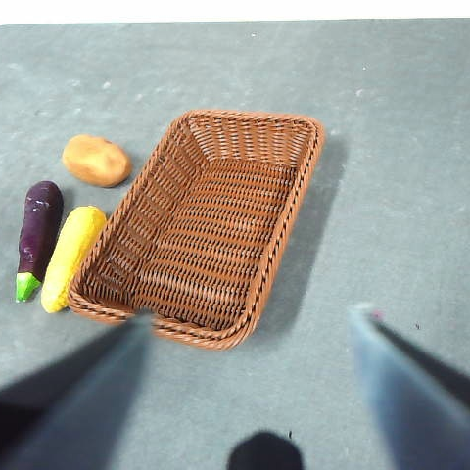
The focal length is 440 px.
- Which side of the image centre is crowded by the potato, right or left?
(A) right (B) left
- B
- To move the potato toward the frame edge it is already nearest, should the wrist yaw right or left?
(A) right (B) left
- A
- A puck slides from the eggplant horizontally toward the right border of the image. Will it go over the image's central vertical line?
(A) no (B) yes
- B
